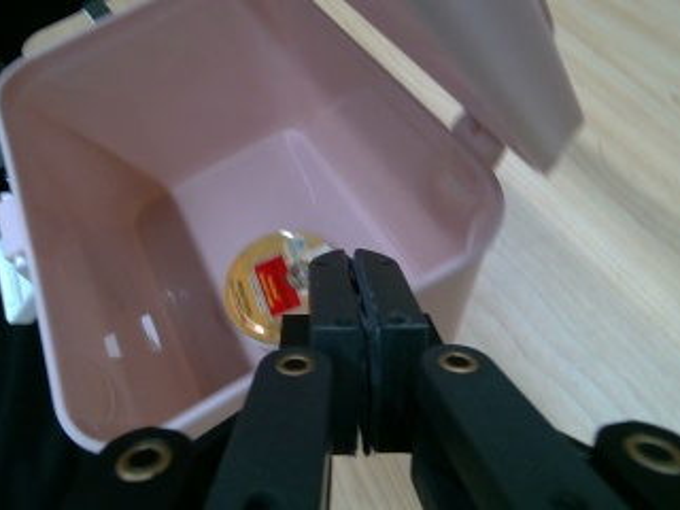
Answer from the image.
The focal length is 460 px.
- Tell me how much more distant the spot at pixel (107, 230) is than the spot at pixel (445, 381). (Unit: millimetres)
- That's about 209 millimeters.
- What's the camera's distance to the spot at pixel (307, 113), in millimetres?
- Roughly 329 millimeters from the viewpoint.
- Is the camera more than 160 millimeters away from the spot at pixel (619, 387)? True or false?
- True
- Depth of the spot at pixel (591, 313) from the viewer, in millimetres?
- 256 millimeters or so.
- From the camera's point of view, is the spot at pixel (120, 77) more than 100 millimeters away? True or false?
- True
- From the spot at pixel (307, 113), how far is the spot at pixel (591, 313), in millimetres?
- 219 millimeters
